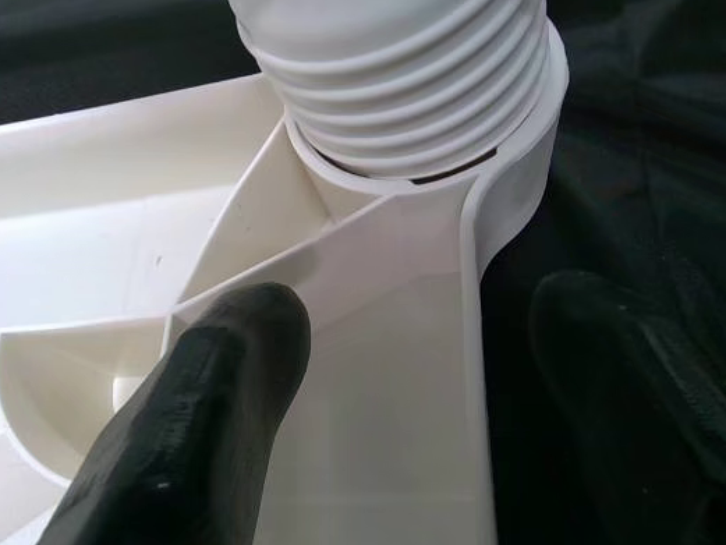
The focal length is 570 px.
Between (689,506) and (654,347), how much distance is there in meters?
0.02

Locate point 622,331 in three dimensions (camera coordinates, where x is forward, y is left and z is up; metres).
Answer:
(0.070, -0.032, -0.007)

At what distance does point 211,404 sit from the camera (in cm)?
6.1

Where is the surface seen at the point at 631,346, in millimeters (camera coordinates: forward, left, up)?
(67, -32, -9)

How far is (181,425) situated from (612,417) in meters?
0.05

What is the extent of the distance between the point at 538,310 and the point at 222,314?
0.05m

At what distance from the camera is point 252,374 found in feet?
0.24

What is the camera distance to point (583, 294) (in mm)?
84

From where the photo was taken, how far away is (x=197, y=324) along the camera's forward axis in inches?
3.14

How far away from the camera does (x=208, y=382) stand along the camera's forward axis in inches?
2.52

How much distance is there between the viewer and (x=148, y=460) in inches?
2.15

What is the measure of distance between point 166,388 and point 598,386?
0.05 meters

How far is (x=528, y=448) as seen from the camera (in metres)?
0.08

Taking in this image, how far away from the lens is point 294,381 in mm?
97

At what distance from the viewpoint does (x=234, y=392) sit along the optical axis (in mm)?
65

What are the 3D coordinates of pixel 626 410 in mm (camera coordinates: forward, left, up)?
(67, -32, -17)
